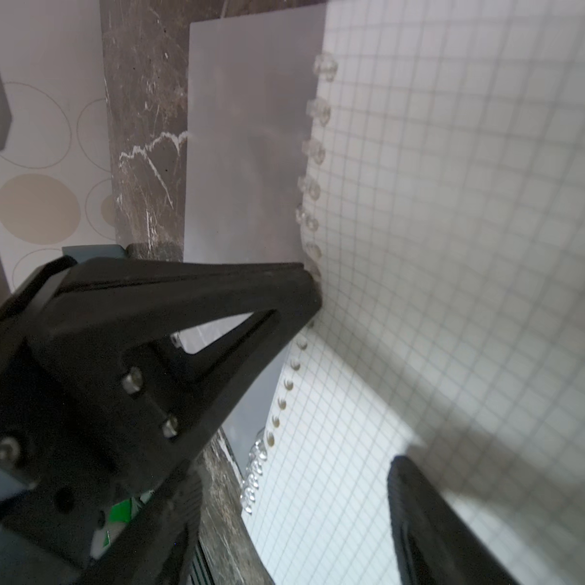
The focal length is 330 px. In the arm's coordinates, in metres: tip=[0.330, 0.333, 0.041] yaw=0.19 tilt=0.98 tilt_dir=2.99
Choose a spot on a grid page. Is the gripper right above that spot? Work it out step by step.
Grid page: at (534, 234)
Going straight down, the gripper lands at: (360, 442)
Error right in the image ~ 0.044 m
Error up in the image ~ 0.066 m
Image right, in the arm's axes = (cos(yaw), sin(yaw)) = (cos(0.19), sin(0.19)) = (0.982, 0.189)
Image up, in the arm's axes = (-sin(yaw), cos(yaw)) = (-0.189, 0.982)
Move = error right * image right + error up * image up = 0.044 * (0.982, 0.189) + 0.066 * (-0.189, 0.982) = (0.031, 0.073) m
Target = tip + move = (0.330, 0.333) + (0.031, 0.073) = (0.361, 0.406) m
Distance to move = sqrt(0.031**2 + 0.073**2) = 0.079 m
Lined up (within 0.02 m)? 0.079 >= 0.02, so no
